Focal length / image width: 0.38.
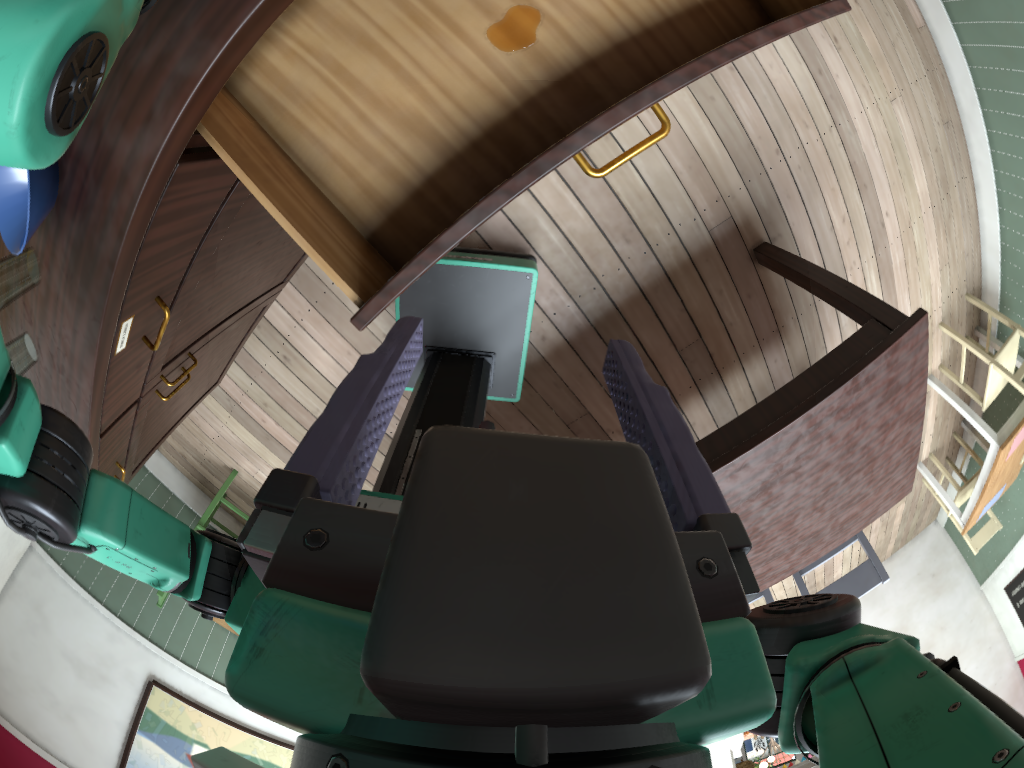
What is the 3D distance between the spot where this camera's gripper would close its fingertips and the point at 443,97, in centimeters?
34.5

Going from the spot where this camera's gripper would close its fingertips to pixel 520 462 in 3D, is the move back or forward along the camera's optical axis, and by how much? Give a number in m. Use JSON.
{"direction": "back", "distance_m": 0.122}

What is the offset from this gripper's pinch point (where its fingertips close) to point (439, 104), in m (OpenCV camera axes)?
(-0.080, -0.285, 0.171)

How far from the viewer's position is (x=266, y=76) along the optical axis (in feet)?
0.979

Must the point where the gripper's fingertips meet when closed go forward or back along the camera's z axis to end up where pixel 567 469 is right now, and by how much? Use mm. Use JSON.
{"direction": "back", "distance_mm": 122}

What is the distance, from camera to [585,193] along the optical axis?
1105mm

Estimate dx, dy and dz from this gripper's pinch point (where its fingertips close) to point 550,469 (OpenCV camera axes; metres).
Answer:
(0.003, 0.028, -0.122)

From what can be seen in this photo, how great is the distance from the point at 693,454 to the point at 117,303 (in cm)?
56.6

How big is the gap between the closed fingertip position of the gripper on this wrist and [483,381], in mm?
863

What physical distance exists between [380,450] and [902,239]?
265.6 centimetres

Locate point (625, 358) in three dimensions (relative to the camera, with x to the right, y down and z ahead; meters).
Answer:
(0.045, -0.010, 0.149)

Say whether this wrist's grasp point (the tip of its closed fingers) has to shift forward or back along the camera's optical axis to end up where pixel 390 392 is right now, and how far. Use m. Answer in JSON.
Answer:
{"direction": "back", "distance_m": 0.048}

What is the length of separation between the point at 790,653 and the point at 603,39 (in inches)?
21.24

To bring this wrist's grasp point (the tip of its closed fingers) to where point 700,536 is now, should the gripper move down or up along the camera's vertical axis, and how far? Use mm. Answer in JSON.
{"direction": "down", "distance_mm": 46}

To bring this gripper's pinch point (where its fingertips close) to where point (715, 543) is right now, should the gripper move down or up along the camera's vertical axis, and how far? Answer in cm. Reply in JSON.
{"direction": "down", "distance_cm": 4.7}

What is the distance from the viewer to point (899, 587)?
90.06 inches

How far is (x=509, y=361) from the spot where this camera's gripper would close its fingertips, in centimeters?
98.7

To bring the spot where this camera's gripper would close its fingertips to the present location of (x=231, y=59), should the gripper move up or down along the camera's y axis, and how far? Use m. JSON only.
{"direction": "up", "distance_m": 0.242}

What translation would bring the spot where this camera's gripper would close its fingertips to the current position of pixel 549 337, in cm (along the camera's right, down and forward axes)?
(13.3, -14.9, 120.6)

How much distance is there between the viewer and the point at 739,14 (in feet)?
0.815
